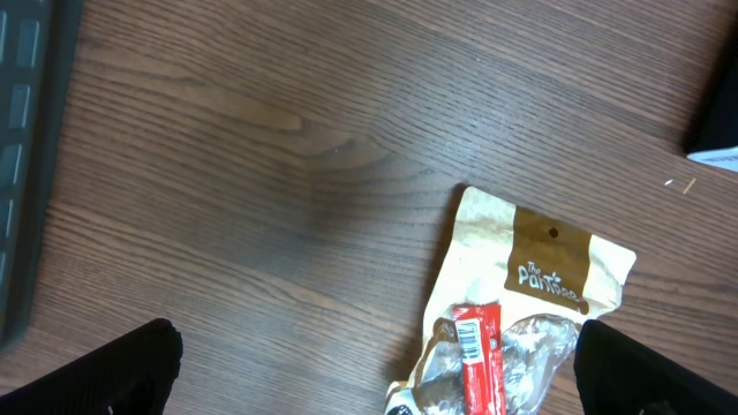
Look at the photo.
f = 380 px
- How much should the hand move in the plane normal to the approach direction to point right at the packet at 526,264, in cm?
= 11.0 right, then 7.9 down
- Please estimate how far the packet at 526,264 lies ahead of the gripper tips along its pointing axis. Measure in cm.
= 14.9
